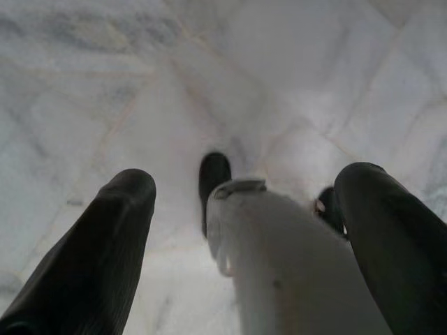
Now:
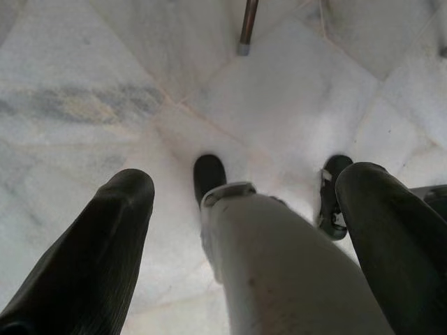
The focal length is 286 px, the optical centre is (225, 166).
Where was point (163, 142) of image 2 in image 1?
[178, 77]
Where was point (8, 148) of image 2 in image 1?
[15, 72]
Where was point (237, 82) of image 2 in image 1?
[255, 20]
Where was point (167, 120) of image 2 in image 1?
[182, 53]
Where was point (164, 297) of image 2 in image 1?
[170, 240]
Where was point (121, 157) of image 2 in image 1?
[133, 89]
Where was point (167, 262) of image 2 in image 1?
[175, 202]
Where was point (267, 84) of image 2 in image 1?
[285, 24]
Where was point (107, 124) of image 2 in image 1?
[121, 53]
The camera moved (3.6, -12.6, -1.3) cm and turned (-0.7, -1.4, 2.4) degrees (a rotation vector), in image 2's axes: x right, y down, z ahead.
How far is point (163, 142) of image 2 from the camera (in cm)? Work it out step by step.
In image 1: (178, 77)
Lens distortion: small
Corrected for the turn = (178, 77) rotated by (0.7, 1.4, -2.4) degrees = (181, 75)
Disparity in y = 75 − 142 = -67 px
Pixels from centre = 75 − 166 = -91 px
Depth = (focal length × move down − pixels from centre × move ahead) ÷ disparity = (286 × (-12.6) − (-91) × (-1.3)) ÷ (-67) = (-3603.6 − 118.3) ÷ (-67) = -3721.9 ÷ (-67) = 55.6 cm
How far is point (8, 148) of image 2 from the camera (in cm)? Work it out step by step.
In image 1: (15, 72)
Lens distortion: small
Corrected for the turn = (15, 72) rotated by (0.7, 1.4, -2.4) degrees = (21, 78)
Disparity in y = 78 − 148 = -70 px
Pixels from centre = 78 − 166 = -88 px
Depth = (focal length × move down − pixels from centre × move ahead) ÷ disparity = (286 × (-12.6) − (-88) × (-1.3)) ÷ (-70) = (-3603.6 − 114.4) ÷ (-70) = -3718 ÷ (-70) = 53.1 cm
